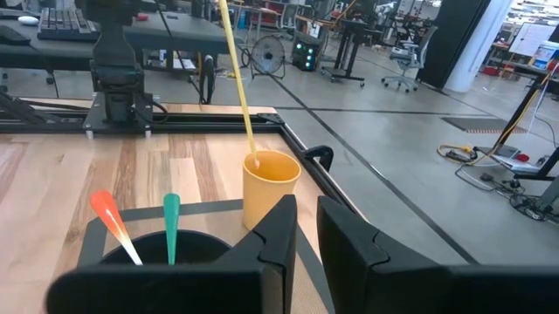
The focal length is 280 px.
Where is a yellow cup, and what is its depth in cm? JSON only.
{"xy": [278, 166], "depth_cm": 41.9}
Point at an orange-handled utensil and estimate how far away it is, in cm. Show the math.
Pixel: (103, 204)
Edge pixels: (97, 191), (129, 256)
Span in the image = sqrt((129 - 97)^2 + (256 - 191)^2) = 72 px
Physical span ≈ 7.3 cm
Depth = focal length * physical span / span in the image = 280 * 7.3 / 72 = 28.4 cm
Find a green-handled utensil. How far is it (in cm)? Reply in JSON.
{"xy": [171, 200], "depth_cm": 30.2}
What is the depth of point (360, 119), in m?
3.425
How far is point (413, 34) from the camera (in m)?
5.258
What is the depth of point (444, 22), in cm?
501.6
